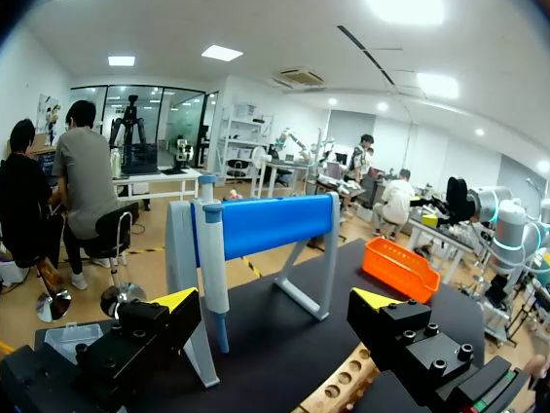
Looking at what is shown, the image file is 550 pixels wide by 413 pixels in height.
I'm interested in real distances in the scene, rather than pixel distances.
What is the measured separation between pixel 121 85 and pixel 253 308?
572.9 centimetres

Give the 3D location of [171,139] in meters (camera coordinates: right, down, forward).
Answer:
(-2.743, -1.811, 4.842)

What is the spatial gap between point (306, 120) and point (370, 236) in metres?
4.037

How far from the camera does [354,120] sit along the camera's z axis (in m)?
5.452

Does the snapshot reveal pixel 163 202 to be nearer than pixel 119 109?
Yes

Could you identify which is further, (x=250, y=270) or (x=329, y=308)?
(x=250, y=270)

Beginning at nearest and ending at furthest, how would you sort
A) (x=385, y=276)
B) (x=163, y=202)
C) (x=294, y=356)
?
(x=294, y=356)
(x=385, y=276)
(x=163, y=202)

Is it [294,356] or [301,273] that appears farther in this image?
[301,273]

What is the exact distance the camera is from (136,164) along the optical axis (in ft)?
4.835

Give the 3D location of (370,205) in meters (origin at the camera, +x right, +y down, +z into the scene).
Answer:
(2.181, -0.049, 4.388)

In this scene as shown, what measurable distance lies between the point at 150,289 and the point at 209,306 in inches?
56.61

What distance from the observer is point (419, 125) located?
395.8 centimetres

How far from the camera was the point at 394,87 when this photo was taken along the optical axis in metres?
2.759

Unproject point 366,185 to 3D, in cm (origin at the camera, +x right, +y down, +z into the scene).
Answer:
(212.7, -50.1, 447.7)

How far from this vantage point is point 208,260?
193 millimetres

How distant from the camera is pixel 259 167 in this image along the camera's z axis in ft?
10.129

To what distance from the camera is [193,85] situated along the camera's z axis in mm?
4537

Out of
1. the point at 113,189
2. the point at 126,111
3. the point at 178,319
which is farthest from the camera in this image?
the point at 126,111

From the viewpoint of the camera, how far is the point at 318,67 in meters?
2.979

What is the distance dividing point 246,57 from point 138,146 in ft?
8.873

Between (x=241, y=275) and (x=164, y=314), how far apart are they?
67.45 inches

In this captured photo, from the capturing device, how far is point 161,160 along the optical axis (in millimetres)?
4801

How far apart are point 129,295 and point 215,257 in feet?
4.656
